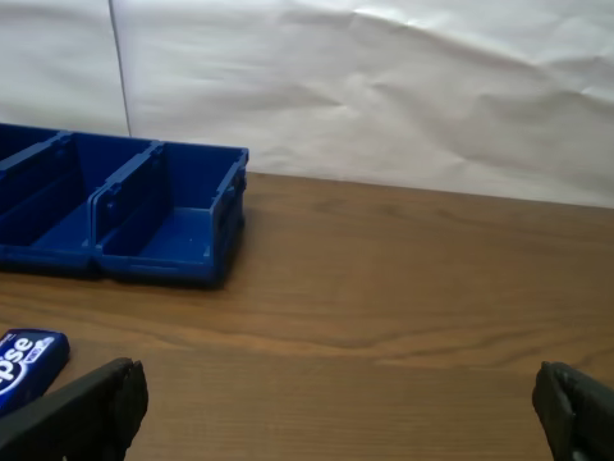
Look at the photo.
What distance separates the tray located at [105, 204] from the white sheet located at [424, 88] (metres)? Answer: 0.363 meters.
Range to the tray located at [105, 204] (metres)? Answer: 0.341 meters.
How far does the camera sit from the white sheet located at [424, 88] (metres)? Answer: 0.489 meters.
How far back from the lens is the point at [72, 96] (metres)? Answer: 0.577 meters.
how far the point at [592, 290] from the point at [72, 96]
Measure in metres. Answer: 0.658 meters.
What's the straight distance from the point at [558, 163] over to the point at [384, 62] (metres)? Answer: 0.255 meters.
